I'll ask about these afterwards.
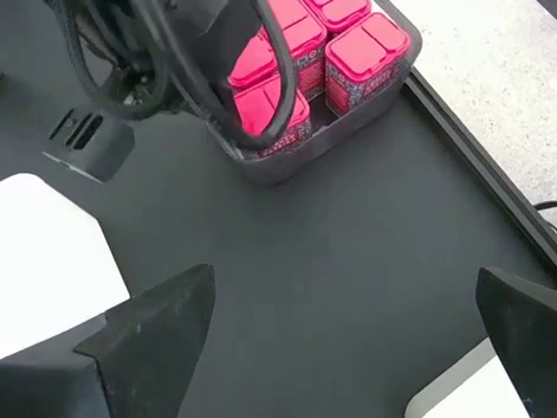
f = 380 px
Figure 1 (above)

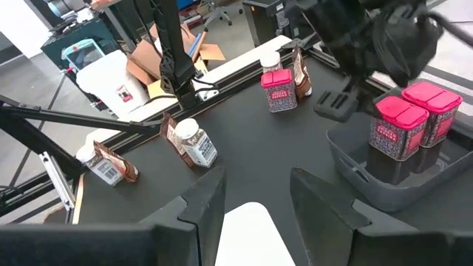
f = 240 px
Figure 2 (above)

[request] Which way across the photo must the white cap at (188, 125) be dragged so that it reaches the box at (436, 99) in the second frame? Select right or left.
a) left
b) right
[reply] b
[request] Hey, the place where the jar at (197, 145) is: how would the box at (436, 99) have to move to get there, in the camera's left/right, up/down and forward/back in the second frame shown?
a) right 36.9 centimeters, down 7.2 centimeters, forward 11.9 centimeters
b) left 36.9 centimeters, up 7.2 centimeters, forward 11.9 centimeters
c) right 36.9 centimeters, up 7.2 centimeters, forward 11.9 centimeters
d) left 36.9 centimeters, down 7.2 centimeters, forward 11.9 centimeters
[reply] d
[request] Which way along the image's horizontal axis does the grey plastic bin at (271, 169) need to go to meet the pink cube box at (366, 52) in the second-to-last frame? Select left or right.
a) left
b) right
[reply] b
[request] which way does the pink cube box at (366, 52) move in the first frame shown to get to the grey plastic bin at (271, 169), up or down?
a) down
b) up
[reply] a
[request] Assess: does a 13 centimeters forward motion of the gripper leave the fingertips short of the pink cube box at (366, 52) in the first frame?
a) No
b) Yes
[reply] b
